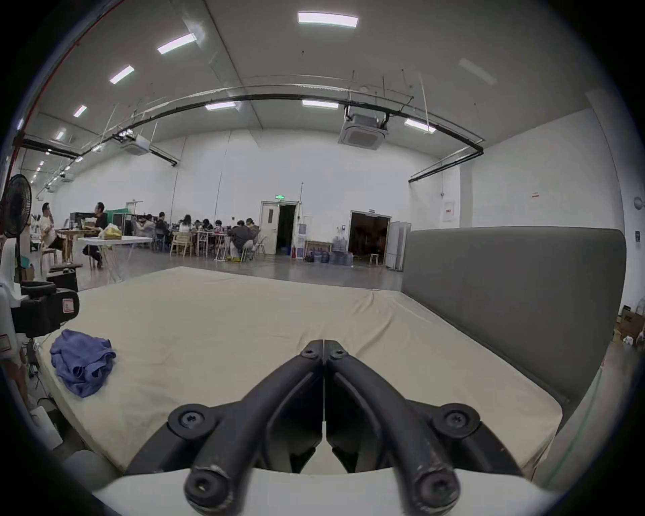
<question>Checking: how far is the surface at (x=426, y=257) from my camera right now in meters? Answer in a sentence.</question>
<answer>From the viewpoint of this photo, the surface at (x=426, y=257) is 1.1 m away.</answer>
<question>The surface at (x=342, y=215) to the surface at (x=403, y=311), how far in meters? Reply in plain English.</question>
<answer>Straight-line distance, the surface at (x=342, y=215) to the surface at (x=403, y=311): 6.5 m.</answer>
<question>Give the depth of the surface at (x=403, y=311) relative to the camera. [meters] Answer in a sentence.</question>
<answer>The camera is separated from the surface at (x=403, y=311) by 1.0 m.</answer>
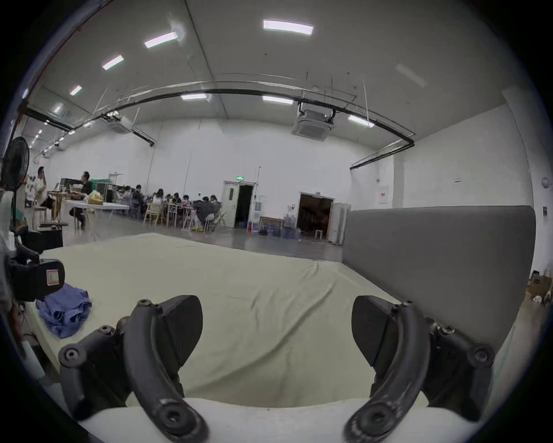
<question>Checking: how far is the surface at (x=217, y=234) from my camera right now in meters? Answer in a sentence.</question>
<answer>From the viewpoint of this photo, the surface at (x=217, y=234) is 5.1 m away.</answer>
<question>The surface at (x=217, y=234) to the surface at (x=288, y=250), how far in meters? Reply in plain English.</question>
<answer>Straight-line distance, the surface at (x=217, y=234) to the surface at (x=288, y=250): 2.4 m.</answer>
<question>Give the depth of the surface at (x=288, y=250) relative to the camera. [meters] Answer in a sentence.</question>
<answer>The camera is separated from the surface at (x=288, y=250) by 4.5 m.</answer>
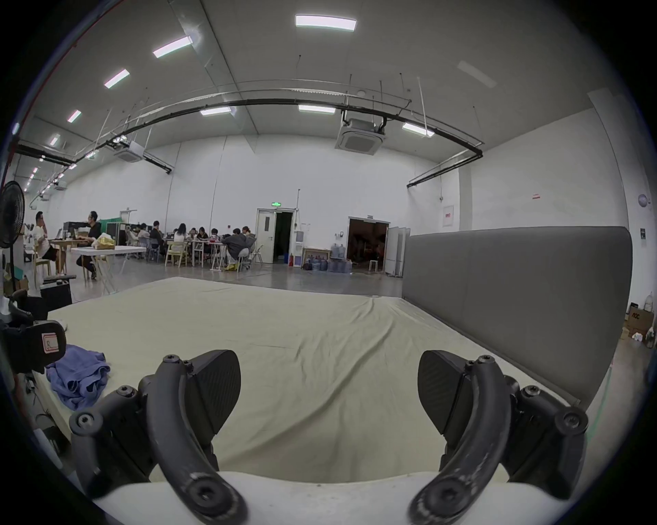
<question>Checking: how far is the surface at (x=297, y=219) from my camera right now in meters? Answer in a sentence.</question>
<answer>From the viewpoint of this photo, the surface at (x=297, y=219) is 7.0 m away.</answer>
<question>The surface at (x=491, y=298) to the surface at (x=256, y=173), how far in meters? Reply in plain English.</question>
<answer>Straight-line distance, the surface at (x=491, y=298) to the surface at (x=256, y=173): 7.9 m.</answer>
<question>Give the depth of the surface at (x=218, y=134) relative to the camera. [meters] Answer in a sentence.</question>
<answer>The camera is separated from the surface at (x=218, y=134) by 6.1 m.</answer>
